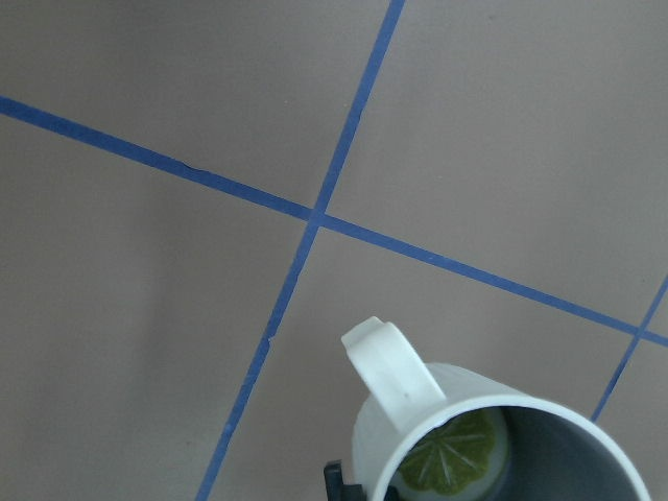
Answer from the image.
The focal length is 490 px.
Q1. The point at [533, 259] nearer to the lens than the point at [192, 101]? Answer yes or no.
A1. No

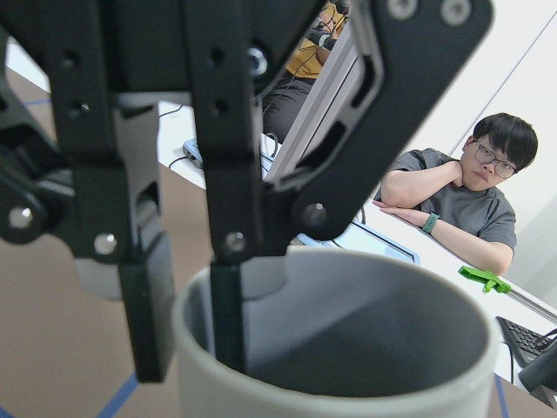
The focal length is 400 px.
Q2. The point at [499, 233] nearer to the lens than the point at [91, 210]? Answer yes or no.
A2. No

